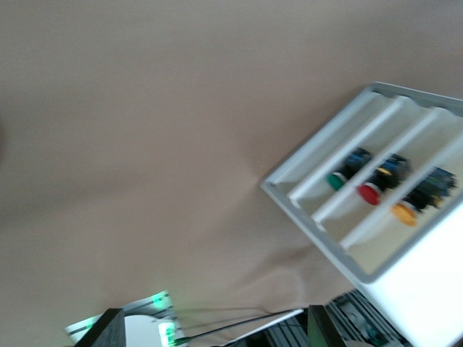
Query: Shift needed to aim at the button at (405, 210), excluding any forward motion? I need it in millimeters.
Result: right: 221 mm, then up: 24 mm
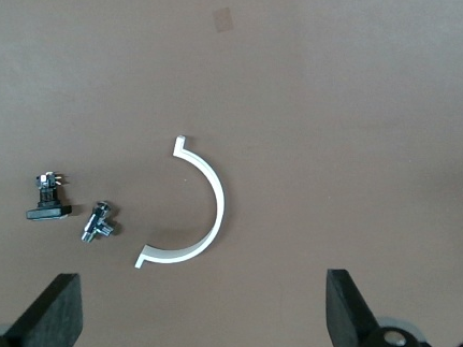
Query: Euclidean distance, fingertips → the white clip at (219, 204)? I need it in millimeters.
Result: 408 mm
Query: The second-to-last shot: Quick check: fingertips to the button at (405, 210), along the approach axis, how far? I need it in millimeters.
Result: 231 mm
